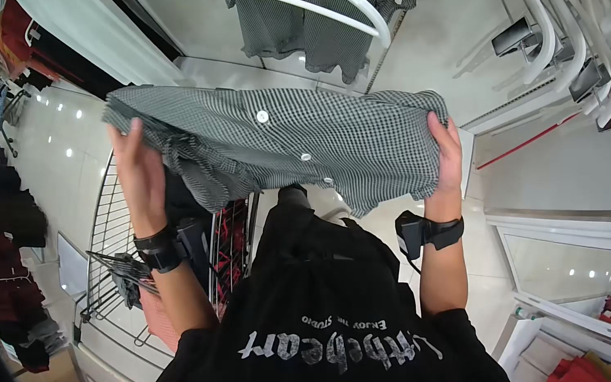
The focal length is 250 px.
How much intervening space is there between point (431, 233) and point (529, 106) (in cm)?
94.5

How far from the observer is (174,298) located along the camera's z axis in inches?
11.47

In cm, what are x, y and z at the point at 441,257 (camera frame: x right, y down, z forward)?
(19.2, 9.9, 31.4)

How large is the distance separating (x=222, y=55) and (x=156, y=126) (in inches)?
43.21

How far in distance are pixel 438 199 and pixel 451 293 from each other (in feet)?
0.499

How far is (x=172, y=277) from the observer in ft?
0.956

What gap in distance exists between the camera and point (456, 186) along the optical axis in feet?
0.881

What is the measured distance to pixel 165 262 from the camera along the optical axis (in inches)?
11.30

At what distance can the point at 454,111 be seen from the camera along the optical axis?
110.0 centimetres

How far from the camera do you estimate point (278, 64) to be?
3.924 ft

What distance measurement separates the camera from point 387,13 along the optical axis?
0.419 m

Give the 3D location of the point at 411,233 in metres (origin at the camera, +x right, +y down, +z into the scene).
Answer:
(0.141, 0.060, 0.314)

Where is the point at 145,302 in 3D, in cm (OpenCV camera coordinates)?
(-43.7, 30.3, 53.0)

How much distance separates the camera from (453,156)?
0.804 ft

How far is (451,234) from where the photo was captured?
297 millimetres
